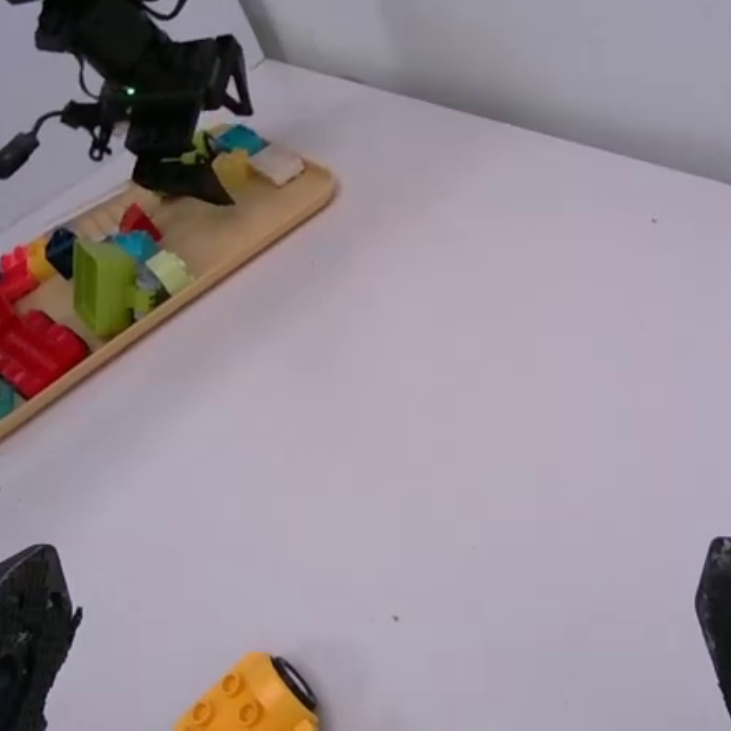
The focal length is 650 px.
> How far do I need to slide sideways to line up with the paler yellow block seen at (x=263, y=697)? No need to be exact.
5 centimeters to the left
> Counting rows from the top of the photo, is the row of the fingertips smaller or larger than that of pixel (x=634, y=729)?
smaller
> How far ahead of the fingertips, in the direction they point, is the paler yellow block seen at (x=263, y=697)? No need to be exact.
approx. 10 centimeters
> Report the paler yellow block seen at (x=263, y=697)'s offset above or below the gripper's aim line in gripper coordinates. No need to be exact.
17 centimeters down
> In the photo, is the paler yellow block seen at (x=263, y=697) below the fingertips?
yes
